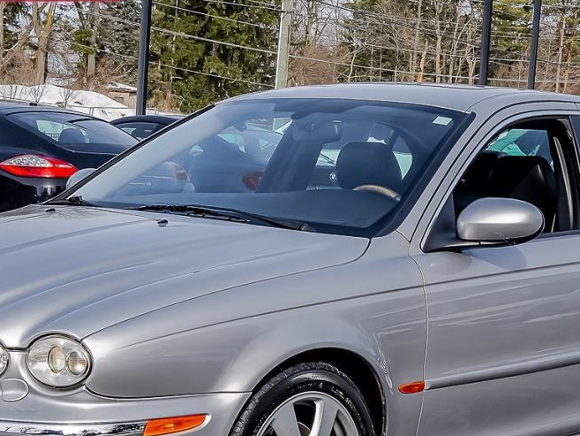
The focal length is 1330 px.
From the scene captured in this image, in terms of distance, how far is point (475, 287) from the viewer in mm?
4662

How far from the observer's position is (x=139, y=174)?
5.40 m

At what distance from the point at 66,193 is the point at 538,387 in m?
2.06

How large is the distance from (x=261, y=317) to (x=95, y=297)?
1.63 ft

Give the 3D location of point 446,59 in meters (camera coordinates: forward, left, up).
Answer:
(78.10, -9.12, 9.22)

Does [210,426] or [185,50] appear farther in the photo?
[185,50]

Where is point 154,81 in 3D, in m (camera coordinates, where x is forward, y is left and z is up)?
(62.03, 6.33, 6.33)

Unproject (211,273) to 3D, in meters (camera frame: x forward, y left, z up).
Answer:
(4.01, 0.24, -0.17)

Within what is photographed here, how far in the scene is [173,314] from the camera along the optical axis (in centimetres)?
379

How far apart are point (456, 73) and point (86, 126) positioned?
67805 mm

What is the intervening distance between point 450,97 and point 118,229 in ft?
4.92

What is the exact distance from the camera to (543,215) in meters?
5.14

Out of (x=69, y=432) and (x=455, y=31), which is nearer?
(x=69, y=432)

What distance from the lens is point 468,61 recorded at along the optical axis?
7811cm

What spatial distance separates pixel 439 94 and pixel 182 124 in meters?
1.15

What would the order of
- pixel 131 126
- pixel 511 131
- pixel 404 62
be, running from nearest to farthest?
pixel 511 131 < pixel 131 126 < pixel 404 62

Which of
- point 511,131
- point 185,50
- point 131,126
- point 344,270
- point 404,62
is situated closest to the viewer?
point 344,270

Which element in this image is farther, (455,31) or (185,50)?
(455,31)

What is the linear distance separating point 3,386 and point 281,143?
185cm

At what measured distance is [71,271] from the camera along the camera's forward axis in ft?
13.2

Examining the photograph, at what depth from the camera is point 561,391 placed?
199 inches

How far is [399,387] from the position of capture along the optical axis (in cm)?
435

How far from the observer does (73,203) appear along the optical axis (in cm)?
527
